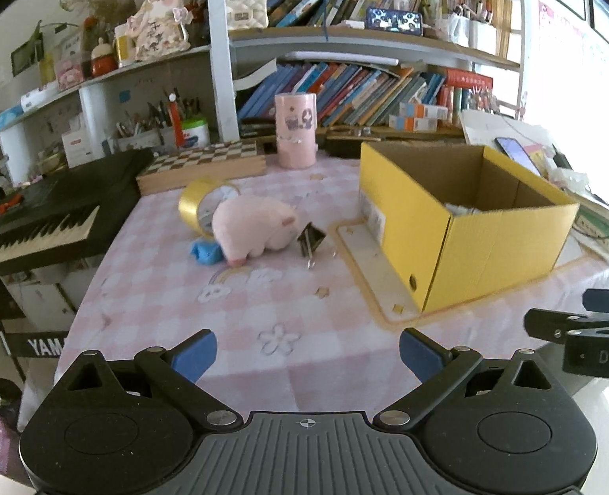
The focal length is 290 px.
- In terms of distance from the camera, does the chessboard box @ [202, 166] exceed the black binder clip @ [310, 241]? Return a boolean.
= True
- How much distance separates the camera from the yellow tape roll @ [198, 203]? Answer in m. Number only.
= 0.37
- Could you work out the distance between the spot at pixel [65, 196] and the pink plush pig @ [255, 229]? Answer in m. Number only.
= 0.57
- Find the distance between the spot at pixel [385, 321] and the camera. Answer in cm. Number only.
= 29
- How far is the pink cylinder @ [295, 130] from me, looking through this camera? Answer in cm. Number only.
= 58
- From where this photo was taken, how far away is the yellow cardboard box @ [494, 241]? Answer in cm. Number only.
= 25
